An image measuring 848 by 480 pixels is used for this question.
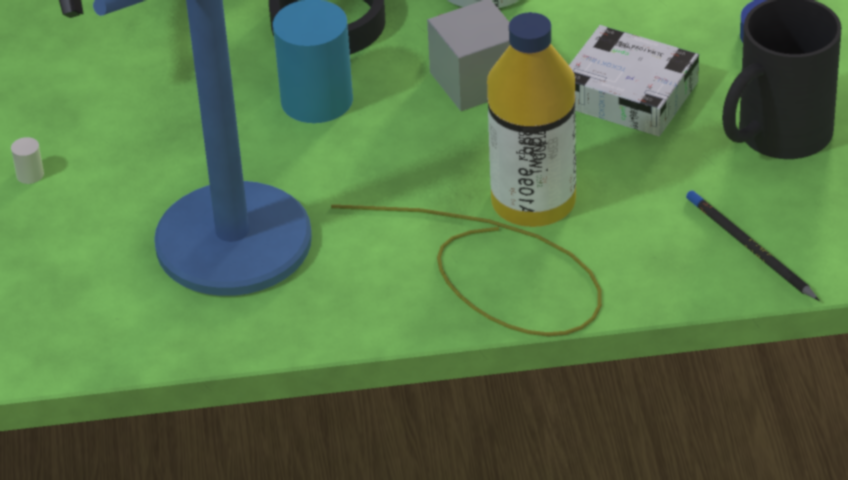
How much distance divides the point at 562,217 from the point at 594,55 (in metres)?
0.158

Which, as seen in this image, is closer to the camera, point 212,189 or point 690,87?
point 212,189

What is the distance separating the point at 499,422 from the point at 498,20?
1.126 meters

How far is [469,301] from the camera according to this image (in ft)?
6.460

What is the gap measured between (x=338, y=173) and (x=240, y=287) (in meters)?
0.148

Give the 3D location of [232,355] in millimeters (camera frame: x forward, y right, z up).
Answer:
(1943, -135, -81)

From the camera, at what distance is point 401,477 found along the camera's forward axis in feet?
10.253

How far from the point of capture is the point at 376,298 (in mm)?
1979

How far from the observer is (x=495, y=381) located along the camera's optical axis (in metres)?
3.229

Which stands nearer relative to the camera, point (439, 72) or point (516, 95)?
point (516, 95)

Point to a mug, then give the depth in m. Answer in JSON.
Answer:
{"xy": [786, 79], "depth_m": 2.018}

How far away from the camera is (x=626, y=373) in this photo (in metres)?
3.230

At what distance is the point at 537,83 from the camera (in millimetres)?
1946

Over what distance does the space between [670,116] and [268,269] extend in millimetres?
342

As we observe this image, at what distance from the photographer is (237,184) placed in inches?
77.79

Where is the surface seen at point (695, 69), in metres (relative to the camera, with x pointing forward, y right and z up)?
(2.124, 0.209, 0.131)

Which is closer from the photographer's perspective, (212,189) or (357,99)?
(212,189)

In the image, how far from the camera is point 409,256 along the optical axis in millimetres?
2010
